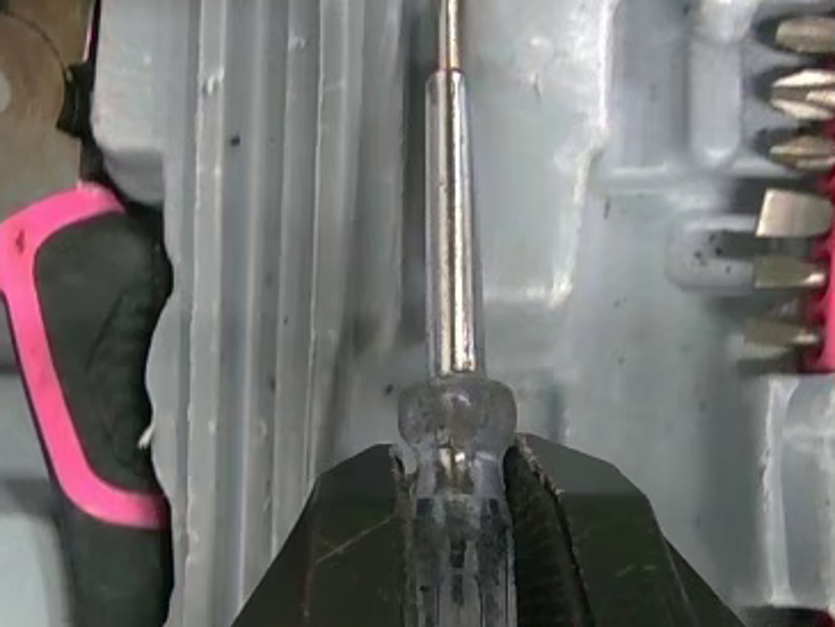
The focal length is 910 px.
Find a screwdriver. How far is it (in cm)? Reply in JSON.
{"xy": [458, 415], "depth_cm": 10.3}
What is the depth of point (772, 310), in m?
0.117
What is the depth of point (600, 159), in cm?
12.0
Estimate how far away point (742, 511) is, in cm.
11.5
